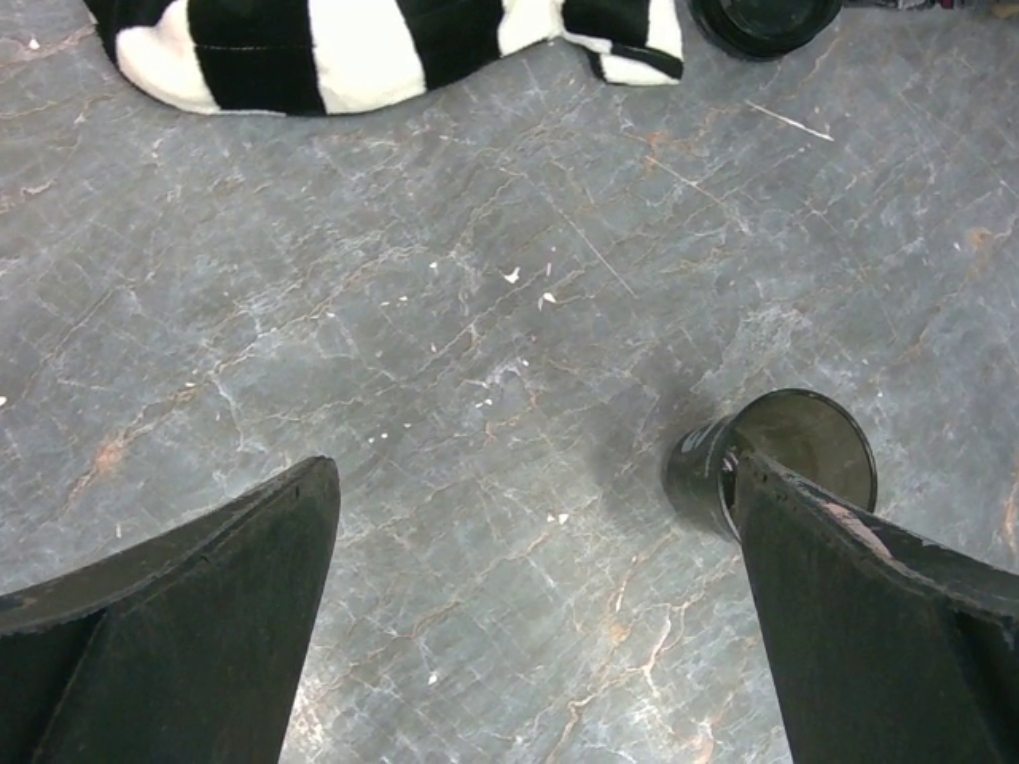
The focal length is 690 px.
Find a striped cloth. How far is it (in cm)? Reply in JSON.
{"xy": [285, 56], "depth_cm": 34.5}
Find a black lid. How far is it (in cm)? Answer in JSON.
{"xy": [782, 32], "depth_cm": 45.1}
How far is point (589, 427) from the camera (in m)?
0.406
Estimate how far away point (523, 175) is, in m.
0.416
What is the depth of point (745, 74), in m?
0.468
